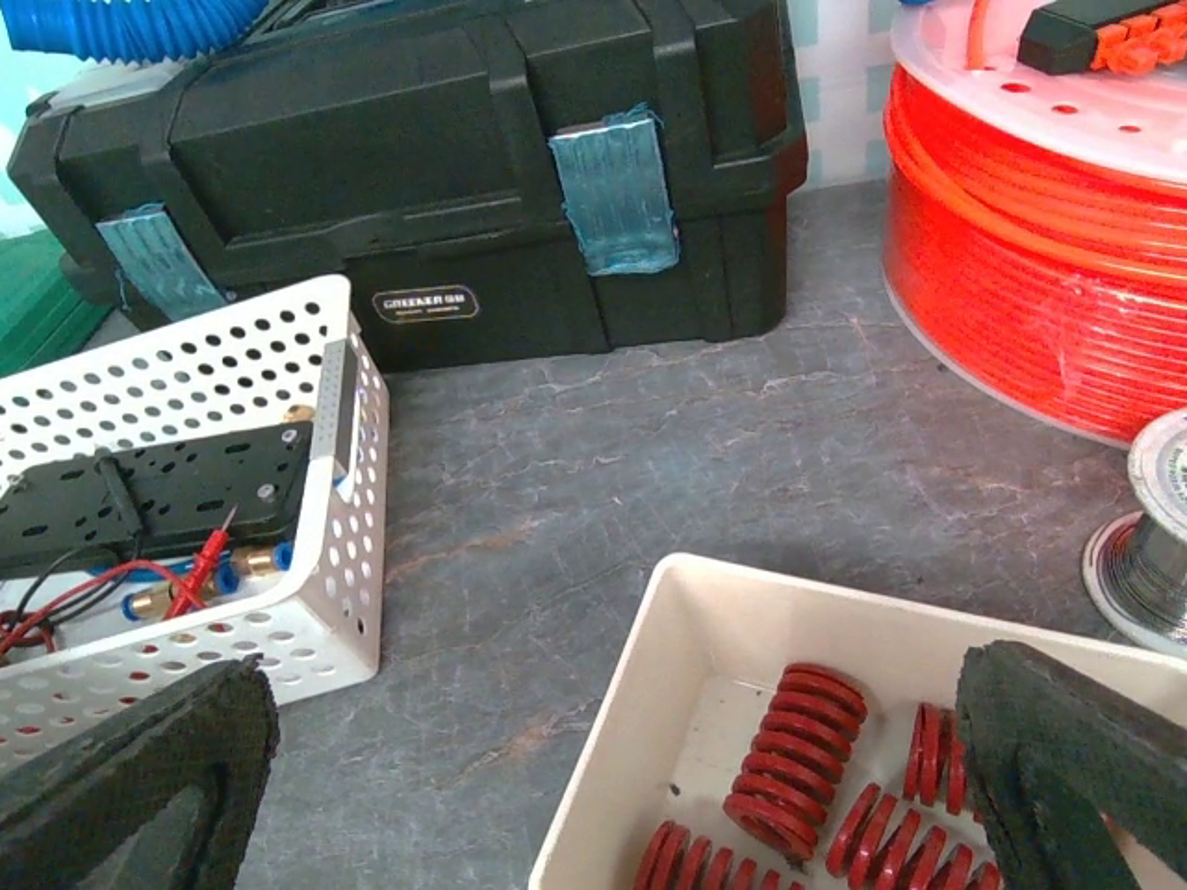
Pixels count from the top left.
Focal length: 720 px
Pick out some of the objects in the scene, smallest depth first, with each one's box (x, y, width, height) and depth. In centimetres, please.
1. red coil spring: [723, 664, 145, 198]; 21.2 cm
2. red coil spring: [903, 703, 65, 111]; 21.4 cm
3. white plastic tray: [529, 554, 658, 336]; 25.3 cm
4. white perforated basket: [0, 276, 388, 495]; 26.9 cm
5. orange tubing spool: [885, 69, 302, 376]; 27.2 cm
6. black toolbox: [9, 0, 798, 371]; 32.6 cm
7. black perforated metal plate: [0, 423, 312, 155]; 37.7 cm
8. green plastic object: [0, 232, 111, 144]; 54.2 cm

